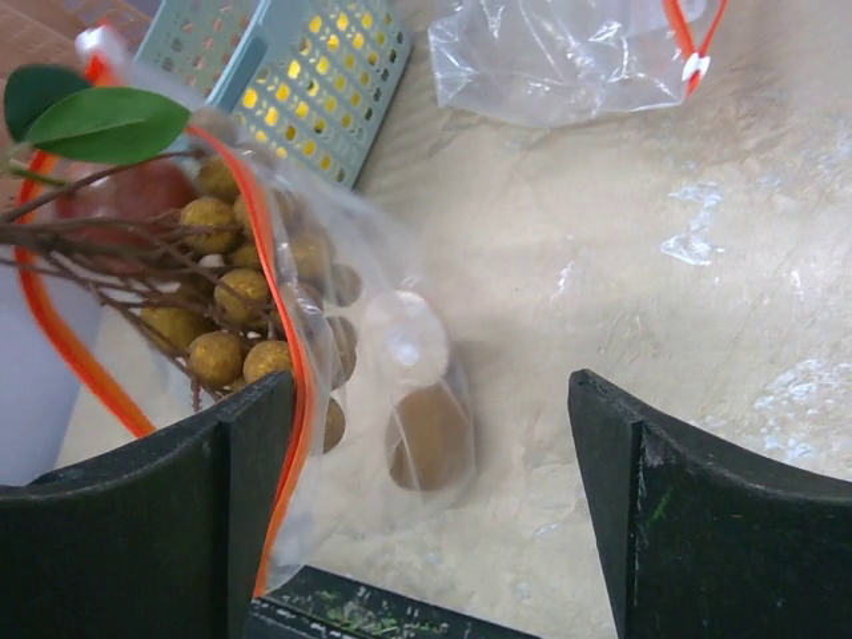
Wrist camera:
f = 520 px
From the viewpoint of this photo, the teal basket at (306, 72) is 16.9 inches away.
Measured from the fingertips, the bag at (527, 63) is 12.1 inches away.
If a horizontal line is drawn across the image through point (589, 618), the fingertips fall above it.
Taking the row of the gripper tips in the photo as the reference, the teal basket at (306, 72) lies above it.
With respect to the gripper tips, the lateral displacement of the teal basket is 4.1 inches to the left.
